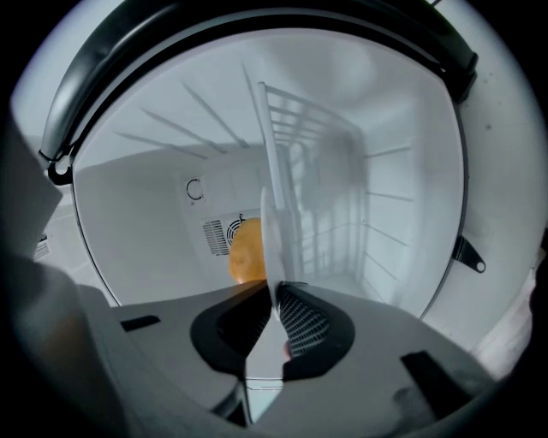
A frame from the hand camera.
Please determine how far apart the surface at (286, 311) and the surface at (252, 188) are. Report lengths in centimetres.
22.0 centimetres
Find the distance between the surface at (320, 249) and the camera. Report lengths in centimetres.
29.3 centimetres
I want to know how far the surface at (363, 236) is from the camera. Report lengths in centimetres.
24.0 centimetres
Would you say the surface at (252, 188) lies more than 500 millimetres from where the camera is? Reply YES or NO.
NO
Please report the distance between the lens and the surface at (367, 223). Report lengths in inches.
8.7 inches
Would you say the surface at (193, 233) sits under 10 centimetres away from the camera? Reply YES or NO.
NO
